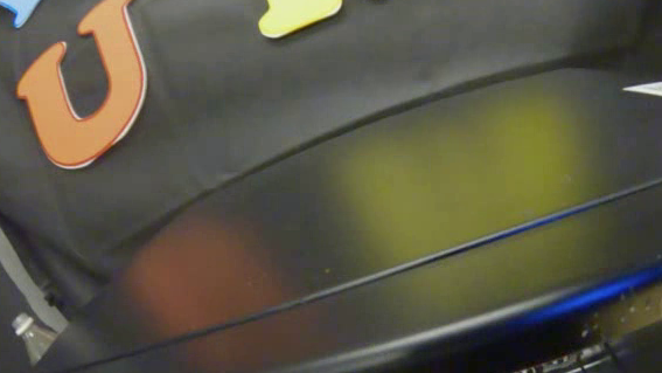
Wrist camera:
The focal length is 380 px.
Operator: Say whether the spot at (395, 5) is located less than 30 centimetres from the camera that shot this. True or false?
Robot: false
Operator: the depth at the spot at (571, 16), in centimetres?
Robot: I'd estimate 37.4 centimetres.
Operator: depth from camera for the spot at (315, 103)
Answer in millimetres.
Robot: 452 millimetres or so.
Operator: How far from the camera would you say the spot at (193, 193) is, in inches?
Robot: Roughly 19.3 inches.
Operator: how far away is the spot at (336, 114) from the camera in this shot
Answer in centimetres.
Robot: Roughly 45.0 centimetres.
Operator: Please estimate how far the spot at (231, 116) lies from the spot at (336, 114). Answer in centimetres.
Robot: Around 13.5 centimetres, point to point.
